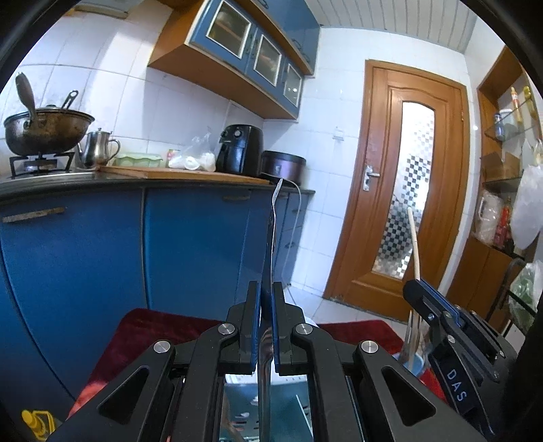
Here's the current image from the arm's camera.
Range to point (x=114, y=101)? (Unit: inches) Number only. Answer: 23.3
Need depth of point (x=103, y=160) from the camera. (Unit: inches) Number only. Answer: 22.7
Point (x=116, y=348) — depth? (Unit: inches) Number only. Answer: 8.9
